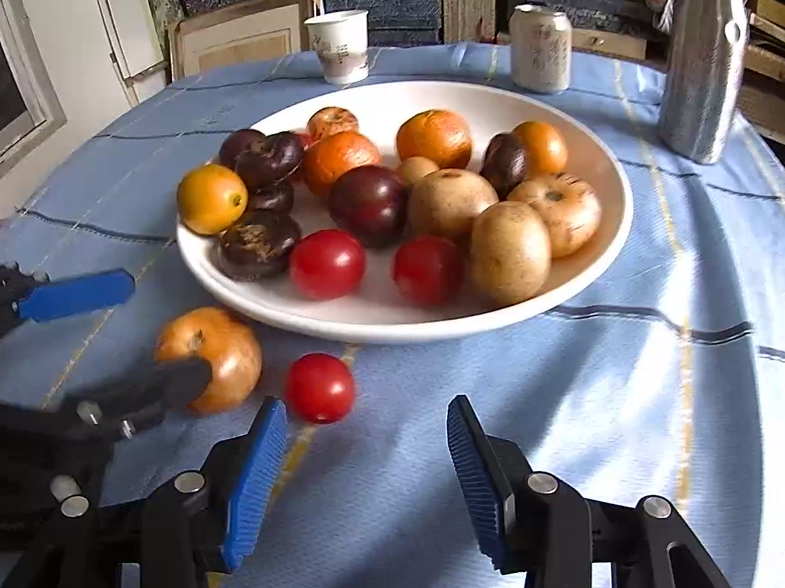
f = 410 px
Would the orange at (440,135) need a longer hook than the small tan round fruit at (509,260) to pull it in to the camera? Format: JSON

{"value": "yes"}

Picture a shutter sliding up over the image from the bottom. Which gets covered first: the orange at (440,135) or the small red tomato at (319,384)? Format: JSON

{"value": "the small red tomato"}

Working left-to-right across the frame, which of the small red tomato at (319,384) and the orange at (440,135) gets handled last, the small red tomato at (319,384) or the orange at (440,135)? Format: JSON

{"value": "the orange"}

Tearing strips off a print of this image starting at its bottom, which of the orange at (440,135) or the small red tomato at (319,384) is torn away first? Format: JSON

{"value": "the small red tomato"}

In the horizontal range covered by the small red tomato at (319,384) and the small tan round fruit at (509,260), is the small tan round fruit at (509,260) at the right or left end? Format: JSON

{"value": "right"}

